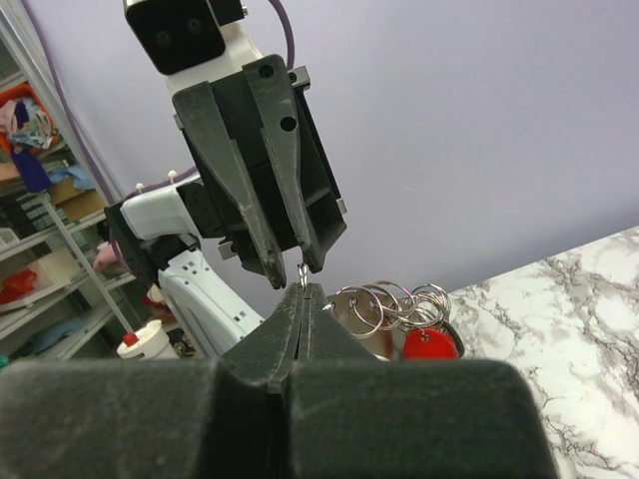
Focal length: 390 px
> In this image, is point (x=553, y=338) over 0.7 m away from the camera? Format: JSON
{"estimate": false}
> So is point (x=603, y=133) further from the camera than 1 m, would you say? Format: JSON
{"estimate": false}
> Could you tell me how far apart point (x=333, y=40) and point (x=603, y=133) really are, in m? Format: JSON
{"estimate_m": 0.484}
> If you stretched a string from point (x=580, y=35) straight to point (x=553, y=338), how long would it be, in m? Format: JSON
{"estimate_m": 0.477}
> Depth-wise, which is further back, point (x=40, y=132) or point (x=7, y=214)? Format: JSON
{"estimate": "point (x=7, y=214)"}
> How far is point (x=333, y=40) from where the picture was taken, in m? Format: JSON
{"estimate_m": 0.631}
> How far does point (x=597, y=164) lie from the point of view of this shot, in m? Format: JSON
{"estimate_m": 0.679}
> Is point (x=580, y=35) in excess of 1 m from the lens? Format: JSON
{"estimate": false}
